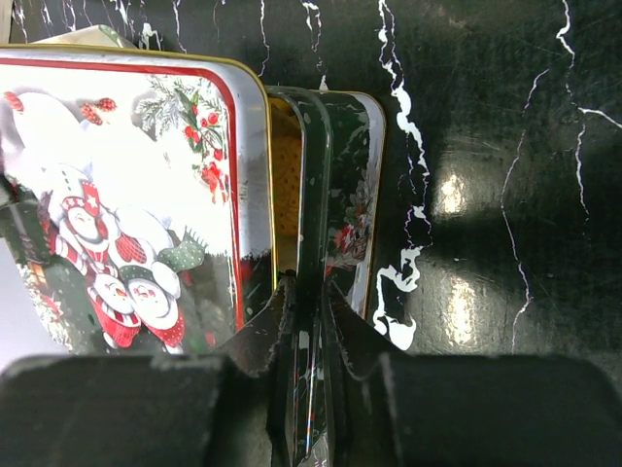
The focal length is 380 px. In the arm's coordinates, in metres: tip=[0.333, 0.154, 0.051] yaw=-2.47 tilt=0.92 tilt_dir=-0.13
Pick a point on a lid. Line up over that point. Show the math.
Lid: at (134, 151)
Where the gripper would land: (357, 267)
Gap right in the picture ~ -0.064 m
Gap up in the picture ~ 0.052 m
Picture right, in the arm's axes = (cos(yaw), sin(yaw)) = (cos(-2.47), sin(-2.47)) = (-0.783, -0.622)
Picture up, in the arm's axes = (-sin(yaw), cos(yaw)) = (0.622, -0.783)
Move = gap right * picture right + gap up * picture up = -0.064 * (-0.783, -0.622) + 0.052 * (0.622, -0.783) = (0.082, -0.001) m
New position = tip + move = (0.333, 0.154) + (0.082, -0.001) = (0.415, 0.153) m
Distance to move = sqrt(0.082**2 + (-0.001)**2) = 0.082 m
Lined up before moving (within 0.02 m)? 0.082 >= 0.02, so no
